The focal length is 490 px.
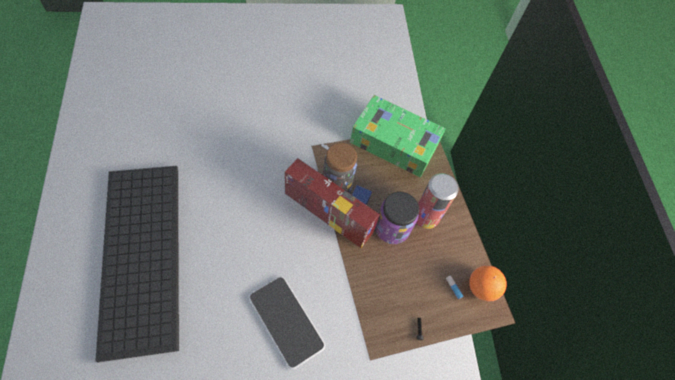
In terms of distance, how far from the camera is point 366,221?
861 mm

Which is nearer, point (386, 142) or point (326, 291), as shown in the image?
point (326, 291)

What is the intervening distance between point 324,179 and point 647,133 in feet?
5.952

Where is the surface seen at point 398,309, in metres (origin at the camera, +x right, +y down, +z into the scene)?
(0.111, 0.216, 0.883)

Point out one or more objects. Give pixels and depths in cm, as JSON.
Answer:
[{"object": "box", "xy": [330, 203], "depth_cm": 87.2}, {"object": "can", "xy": [436, 200], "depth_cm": 85.7}, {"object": "jar", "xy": [340, 165], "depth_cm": 86.7}]

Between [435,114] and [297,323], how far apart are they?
1.394m

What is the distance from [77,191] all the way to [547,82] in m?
1.105

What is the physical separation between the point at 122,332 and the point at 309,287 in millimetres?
321

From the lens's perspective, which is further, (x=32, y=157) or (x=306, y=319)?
(x=32, y=157)

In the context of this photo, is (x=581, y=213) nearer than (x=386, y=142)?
No

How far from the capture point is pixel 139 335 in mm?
811

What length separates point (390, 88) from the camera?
3.692 ft

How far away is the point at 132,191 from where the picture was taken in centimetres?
93.1

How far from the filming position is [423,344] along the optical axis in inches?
33.75

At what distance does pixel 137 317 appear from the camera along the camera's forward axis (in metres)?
0.827

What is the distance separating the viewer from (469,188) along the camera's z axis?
5.796ft

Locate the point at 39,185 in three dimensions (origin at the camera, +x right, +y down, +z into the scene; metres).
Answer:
(-1.062, -0.017, 1.740)

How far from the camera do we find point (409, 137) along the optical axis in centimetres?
99.1
